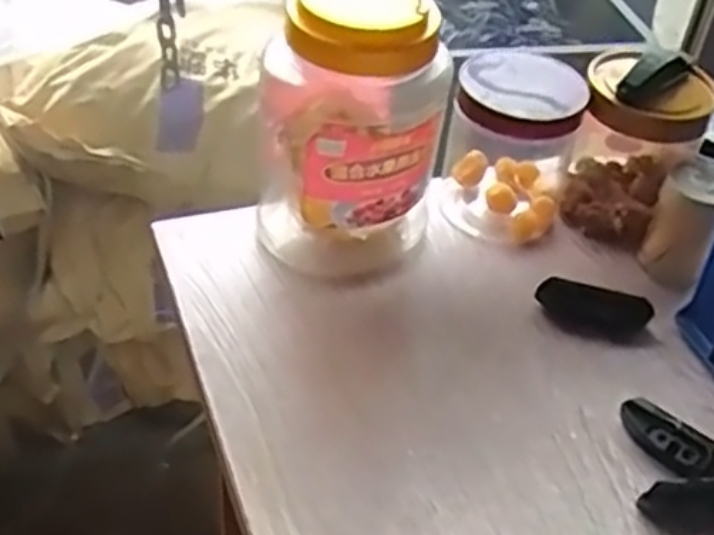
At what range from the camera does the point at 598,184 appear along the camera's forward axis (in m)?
0.650

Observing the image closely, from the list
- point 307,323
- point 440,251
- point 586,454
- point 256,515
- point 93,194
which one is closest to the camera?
point 256,515

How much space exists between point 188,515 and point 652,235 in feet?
2.626

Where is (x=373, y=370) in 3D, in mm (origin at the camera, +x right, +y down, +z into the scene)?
(10, 61, 524)

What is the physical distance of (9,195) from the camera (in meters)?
1.034

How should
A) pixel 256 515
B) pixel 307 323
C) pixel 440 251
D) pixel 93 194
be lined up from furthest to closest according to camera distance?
1. pixel 93 194
2. pixel 440 251
3. pixel 307 323
4. pixel 256 515

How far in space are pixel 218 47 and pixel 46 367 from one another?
1.609 ft

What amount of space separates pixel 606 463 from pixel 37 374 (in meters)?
0.937

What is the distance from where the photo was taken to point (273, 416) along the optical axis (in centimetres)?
48.8

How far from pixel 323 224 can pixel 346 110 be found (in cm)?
8.3

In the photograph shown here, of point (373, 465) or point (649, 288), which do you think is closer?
point (373, 465)

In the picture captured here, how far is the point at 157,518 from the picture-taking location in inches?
46.14

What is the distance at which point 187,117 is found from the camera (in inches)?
42.44

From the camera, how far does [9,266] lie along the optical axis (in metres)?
1.168

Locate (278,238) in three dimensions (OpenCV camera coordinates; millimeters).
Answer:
(-53, -19, 611)

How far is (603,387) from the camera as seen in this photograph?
1.718 feet

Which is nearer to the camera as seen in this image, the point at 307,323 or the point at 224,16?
the point at 307,323

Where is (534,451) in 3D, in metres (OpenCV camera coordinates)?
(0.097, 0.101, 0.483)

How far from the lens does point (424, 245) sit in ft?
1.992

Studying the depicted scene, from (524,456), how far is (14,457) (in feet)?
2.967

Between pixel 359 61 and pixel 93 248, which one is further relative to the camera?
pixel 93 248

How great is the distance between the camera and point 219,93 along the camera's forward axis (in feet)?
3.629

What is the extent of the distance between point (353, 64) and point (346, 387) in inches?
7.06
